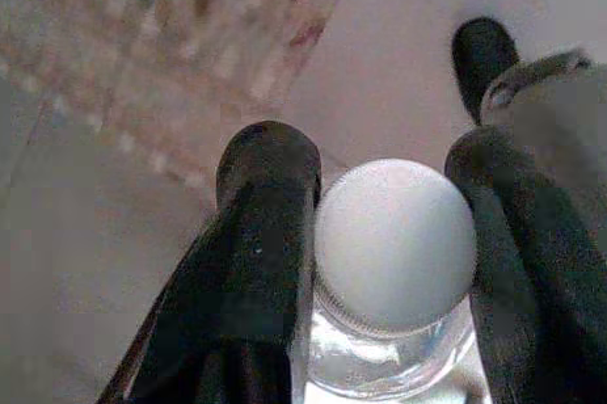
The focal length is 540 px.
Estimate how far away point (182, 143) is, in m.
0.685
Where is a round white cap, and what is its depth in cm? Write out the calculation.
Pixel: (393, 235)
Edge pixels: (395, 160), (395, 331)
Size in pixels = 331 - 160 = 171 px
Actual size ~ 2.6 cm
Distance = focal length * actual size / size in pixels = 540 * 2.6 / 171 = 8.2 cm
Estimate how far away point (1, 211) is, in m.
0.758
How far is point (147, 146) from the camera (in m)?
0.694
